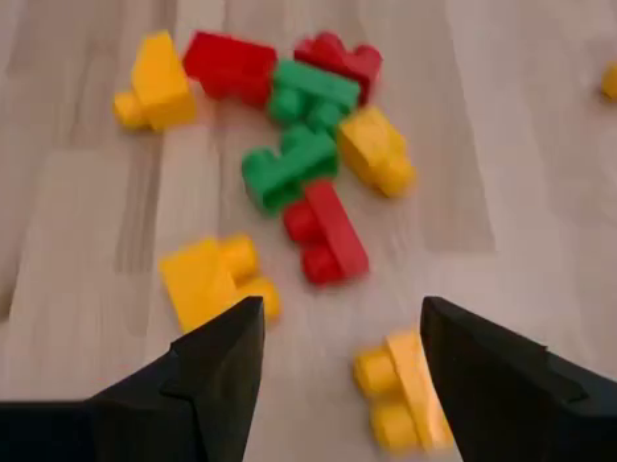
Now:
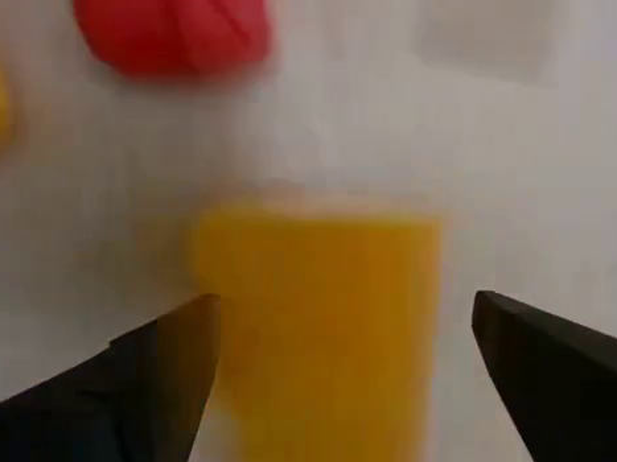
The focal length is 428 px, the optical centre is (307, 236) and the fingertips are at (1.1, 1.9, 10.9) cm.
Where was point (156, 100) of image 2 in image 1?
[333, 298]
